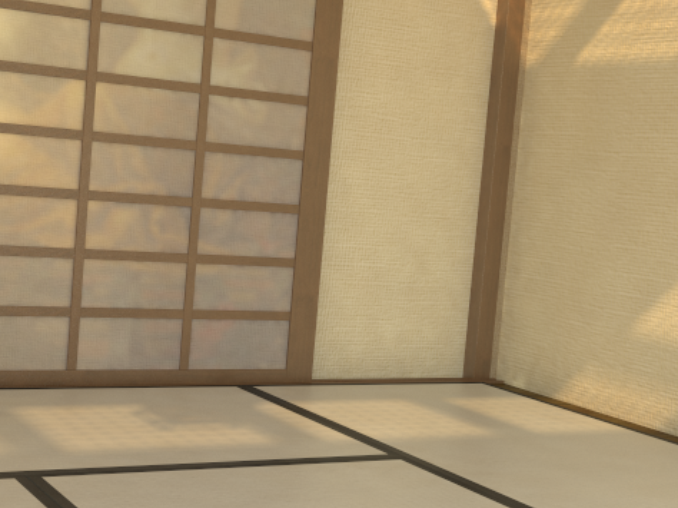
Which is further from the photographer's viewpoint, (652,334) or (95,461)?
(652,334)

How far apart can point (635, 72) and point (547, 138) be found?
483mm

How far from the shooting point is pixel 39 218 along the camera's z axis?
3822 mm

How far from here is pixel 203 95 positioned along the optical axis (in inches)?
159

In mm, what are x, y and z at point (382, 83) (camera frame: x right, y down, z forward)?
(154, -600, 4484)

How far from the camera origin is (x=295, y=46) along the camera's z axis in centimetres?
418

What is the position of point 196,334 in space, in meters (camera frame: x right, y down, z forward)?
(-0.46, 0.26, 4.11)

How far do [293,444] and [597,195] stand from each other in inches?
62.0

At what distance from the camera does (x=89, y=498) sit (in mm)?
2651

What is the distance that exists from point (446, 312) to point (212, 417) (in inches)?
54.1

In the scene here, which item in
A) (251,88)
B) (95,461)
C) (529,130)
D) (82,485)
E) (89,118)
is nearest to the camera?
(82,485)

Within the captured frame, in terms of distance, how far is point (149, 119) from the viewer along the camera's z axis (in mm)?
3966

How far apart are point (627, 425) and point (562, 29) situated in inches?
56.4

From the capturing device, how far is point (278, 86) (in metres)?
4.17

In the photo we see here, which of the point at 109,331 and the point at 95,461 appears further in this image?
the point at 109,331

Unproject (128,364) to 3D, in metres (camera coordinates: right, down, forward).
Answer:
(-0.67, 0.35, 4.01)

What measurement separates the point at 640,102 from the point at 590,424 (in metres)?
1.07

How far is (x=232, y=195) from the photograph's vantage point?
413cm

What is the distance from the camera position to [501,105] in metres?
4.66

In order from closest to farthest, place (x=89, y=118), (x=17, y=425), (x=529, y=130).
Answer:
(x=17, y=425)
(x=89, y=118)
(x=529, y=130)

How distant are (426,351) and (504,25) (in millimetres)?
1231

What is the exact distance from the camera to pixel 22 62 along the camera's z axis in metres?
3.75
